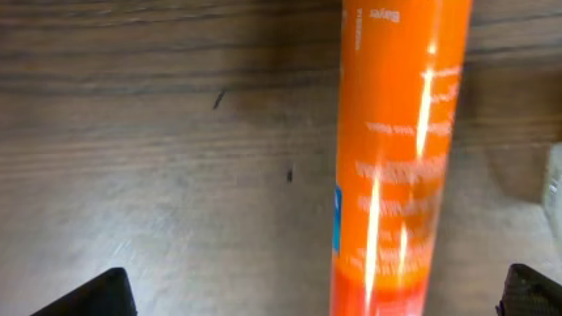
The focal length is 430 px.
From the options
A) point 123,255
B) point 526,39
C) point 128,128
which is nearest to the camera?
point 526,39

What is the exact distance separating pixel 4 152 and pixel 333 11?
10.8 centimetres

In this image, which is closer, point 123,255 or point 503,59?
point 503,59

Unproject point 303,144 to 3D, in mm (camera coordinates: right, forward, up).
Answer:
(7, 126, 4)

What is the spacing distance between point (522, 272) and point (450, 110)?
0.037m

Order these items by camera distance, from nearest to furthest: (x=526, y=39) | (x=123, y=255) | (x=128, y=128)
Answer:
(x=526, y=39)
(x=128, y=128)
(x=123, y=255)

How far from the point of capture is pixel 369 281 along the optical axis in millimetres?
107

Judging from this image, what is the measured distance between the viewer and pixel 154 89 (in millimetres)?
123

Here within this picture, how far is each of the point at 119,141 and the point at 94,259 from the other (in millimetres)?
48

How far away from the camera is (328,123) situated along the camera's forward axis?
0.122m

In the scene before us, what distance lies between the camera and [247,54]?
115 mm

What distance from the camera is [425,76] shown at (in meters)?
0.083

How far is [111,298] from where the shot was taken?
9.1 cm

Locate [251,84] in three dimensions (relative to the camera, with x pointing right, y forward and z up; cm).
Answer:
(-0.8, 11.9, 2.1)

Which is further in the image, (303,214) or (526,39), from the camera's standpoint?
(303,214)

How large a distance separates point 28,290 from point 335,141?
4.91 inches

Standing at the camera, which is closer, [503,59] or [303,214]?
[503,59]

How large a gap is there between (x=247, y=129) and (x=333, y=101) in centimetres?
2.7

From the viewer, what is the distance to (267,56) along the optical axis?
115 millimetres

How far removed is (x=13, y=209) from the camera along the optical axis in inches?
5.78

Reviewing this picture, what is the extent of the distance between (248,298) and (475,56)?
110mm

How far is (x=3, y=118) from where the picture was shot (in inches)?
5.20

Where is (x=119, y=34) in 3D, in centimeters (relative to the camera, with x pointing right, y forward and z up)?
(-4.3, 11.7, 3.3)
